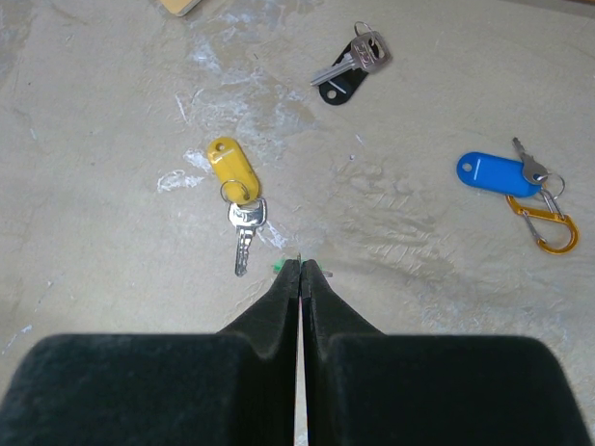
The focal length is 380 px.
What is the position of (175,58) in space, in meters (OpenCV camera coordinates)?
(-0.085, -0.115, 0.265)

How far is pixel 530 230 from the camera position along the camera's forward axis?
0.225m

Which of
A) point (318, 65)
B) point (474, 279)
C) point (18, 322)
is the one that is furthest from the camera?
point (18, 322)

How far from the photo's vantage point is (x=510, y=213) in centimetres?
22.8

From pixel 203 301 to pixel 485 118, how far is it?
21.5 centimetres

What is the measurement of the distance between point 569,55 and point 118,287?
0.328m

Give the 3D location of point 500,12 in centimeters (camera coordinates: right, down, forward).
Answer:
(12.8, -13.3, 23.5)

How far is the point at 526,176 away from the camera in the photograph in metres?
0.221

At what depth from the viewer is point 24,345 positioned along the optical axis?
0.883 ft

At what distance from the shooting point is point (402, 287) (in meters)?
0.235

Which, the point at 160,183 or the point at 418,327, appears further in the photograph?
the point at 160,183

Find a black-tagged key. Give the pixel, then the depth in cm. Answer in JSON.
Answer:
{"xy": [350, 72], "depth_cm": 24.4}

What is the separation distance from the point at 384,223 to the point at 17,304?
10.43 inches

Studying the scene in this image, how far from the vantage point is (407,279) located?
0.770 feet

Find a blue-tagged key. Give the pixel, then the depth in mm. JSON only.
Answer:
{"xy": [490, 169], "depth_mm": 226}

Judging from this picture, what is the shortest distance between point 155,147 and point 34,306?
0.472 ft

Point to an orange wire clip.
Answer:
(547, 223)

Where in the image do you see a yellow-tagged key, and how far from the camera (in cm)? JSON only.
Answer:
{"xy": [234, 175], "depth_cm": 24.9}

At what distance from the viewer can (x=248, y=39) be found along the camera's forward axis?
25.8cm

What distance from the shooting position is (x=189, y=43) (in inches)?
10.39
